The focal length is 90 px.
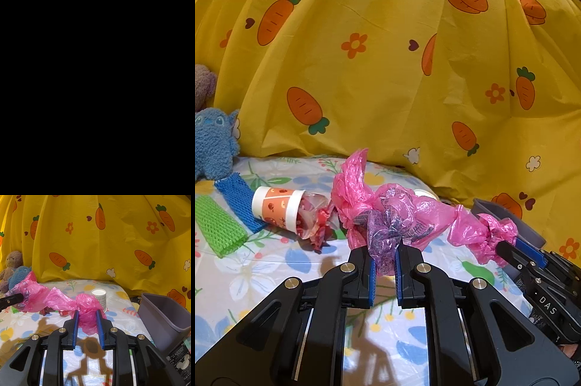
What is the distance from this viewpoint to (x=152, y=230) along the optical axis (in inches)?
14.86

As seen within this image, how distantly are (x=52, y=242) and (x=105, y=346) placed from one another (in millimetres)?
615

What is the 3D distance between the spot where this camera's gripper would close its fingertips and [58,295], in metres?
0.063

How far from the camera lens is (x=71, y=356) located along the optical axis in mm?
168

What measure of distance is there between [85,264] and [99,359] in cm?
46.6

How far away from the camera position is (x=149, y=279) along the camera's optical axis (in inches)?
21.55

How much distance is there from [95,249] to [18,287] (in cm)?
39.6

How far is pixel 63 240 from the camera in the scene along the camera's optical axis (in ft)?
1.602

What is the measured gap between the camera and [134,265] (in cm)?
53.0

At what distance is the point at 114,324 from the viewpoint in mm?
276

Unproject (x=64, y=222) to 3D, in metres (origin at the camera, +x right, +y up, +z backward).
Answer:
(-0.185, 0.431, -0.433)

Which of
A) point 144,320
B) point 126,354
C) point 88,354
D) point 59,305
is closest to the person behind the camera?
point 126,354

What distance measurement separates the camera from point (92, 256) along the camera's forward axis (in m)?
0.461

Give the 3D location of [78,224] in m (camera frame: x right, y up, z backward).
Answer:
(-0.082, 0.354, -0.390)

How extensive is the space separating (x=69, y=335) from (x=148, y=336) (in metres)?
0.263

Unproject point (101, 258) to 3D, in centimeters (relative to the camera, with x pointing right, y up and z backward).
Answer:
(3.3, 16.4, -44.8)

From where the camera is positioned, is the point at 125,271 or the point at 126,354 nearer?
the point at 126,354

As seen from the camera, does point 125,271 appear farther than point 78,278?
No

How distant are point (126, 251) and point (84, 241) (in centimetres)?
25.9

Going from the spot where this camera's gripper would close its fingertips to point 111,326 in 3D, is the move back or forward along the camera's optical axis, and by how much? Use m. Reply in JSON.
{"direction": "back", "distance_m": 0.042}

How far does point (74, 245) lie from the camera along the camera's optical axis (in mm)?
475

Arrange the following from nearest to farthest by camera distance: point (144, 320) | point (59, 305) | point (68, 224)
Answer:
point (59, 305) → point (144, 320) → point (68, 224)

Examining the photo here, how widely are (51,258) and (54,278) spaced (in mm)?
139

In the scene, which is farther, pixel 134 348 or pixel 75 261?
pixel 75 261

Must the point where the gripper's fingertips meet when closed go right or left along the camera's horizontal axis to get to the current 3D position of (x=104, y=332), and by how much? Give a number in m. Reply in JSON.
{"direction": "right", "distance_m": 0.019}

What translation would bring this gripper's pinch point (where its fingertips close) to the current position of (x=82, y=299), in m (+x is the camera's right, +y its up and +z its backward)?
(-0.008, 0.024, -0.004)

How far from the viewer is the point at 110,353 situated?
183mm
